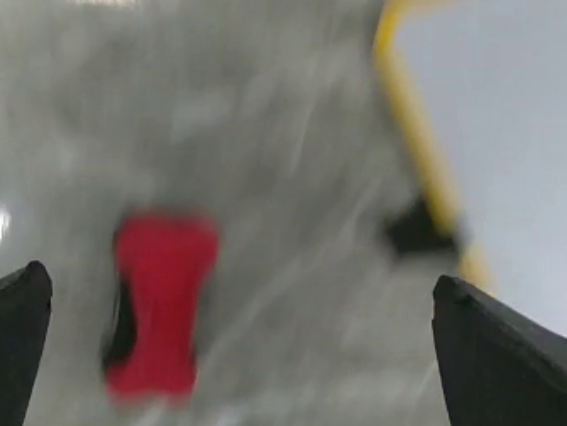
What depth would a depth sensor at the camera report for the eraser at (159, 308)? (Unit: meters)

Estimated at 0.250 metres.

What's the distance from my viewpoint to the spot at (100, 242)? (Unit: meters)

Estimated at 0.260 metres.

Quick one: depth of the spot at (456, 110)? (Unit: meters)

Looks like 0.246 metres.

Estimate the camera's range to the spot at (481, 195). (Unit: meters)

I'd estimate 0.257 metres.

